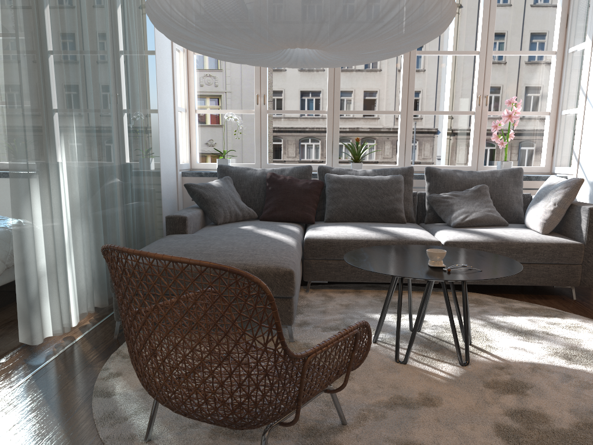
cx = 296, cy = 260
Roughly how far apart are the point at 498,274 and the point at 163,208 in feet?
9.21

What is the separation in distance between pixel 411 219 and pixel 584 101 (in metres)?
1.74

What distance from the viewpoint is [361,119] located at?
57296 mm

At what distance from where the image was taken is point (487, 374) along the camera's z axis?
7.59ft

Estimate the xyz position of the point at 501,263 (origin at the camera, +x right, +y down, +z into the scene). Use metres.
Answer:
(0.98, 0.01, 2.45)

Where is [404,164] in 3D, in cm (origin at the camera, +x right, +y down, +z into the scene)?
(104, -92, 491)

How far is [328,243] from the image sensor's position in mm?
3548

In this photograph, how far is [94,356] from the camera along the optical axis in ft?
8.21

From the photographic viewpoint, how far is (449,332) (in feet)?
9.34

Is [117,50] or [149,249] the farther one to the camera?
[117,50]

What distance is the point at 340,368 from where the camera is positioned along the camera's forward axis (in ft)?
5.34

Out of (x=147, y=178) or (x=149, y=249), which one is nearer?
(x=149, y=249)

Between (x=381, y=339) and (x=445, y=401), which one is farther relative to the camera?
(x=381, y=339)

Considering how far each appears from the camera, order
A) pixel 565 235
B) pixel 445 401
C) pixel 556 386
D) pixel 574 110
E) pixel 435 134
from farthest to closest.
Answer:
1. pixel 435 134
2. pixel 574 110
3. pixel 565 235
4. pixel 556 386
5. pixel 445 401

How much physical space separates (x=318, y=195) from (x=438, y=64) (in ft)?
181

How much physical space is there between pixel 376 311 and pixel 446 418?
52.6 inches

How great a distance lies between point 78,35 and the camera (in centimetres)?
266

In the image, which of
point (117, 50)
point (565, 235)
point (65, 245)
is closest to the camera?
point (65, 245)

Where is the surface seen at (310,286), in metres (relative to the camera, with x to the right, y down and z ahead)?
(0.11, 0.19, 3.83)

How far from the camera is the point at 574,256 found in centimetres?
349

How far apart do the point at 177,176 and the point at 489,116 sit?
51.5m

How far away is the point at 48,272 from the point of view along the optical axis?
2409 millimetres

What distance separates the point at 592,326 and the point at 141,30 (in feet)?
11.4
